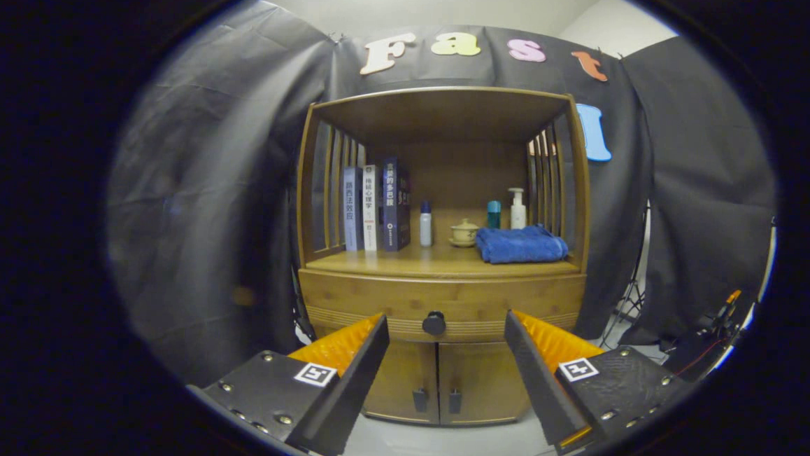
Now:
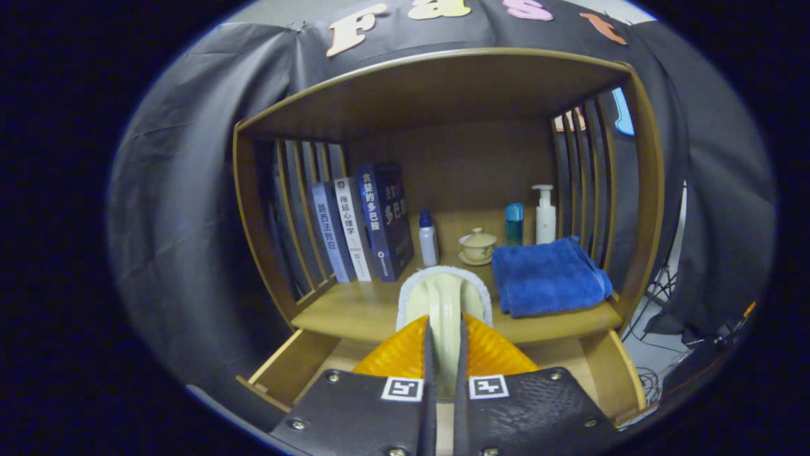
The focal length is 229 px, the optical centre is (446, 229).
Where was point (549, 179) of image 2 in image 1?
[521, 185]
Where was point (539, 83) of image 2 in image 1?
[517, 112]
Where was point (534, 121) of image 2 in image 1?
[514, 144]
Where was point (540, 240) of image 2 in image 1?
[513, 227]
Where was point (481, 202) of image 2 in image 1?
[469, 201]
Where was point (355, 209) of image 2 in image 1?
[376, 189]
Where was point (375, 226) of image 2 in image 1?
[390, 202]
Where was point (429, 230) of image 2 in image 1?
[428, 216]
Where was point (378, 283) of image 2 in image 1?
[382, 252]
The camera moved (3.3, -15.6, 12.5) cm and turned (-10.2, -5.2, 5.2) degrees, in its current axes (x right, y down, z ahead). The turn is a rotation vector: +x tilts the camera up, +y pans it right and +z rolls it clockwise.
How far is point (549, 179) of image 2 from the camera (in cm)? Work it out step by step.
Same point in image 1: (521, 185)
Lens distortion: too large to triangulate
Depth: about 51.0 cm
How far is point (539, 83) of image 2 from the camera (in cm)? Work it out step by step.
Same point in image 1: (517, 112)
Lens distortion: too large to triangulate
Depth: about 24.7 cm
